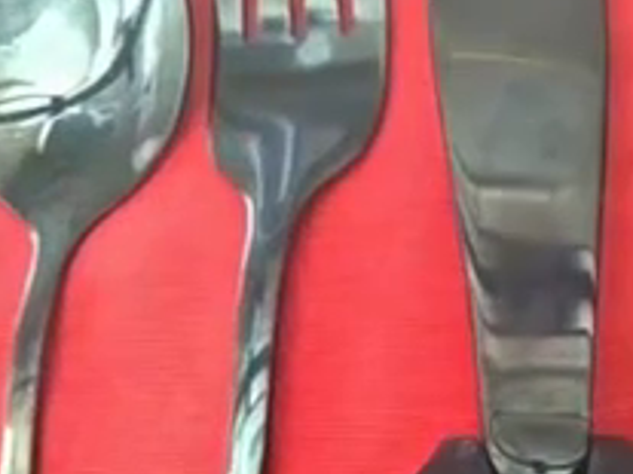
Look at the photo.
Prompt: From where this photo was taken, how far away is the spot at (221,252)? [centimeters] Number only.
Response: 13.9

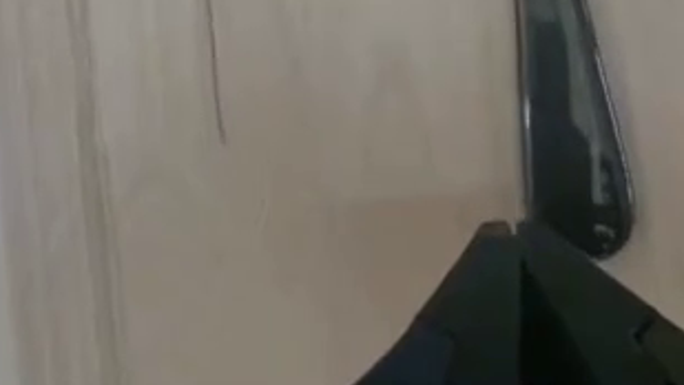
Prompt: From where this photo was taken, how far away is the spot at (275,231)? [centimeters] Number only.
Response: 15.5

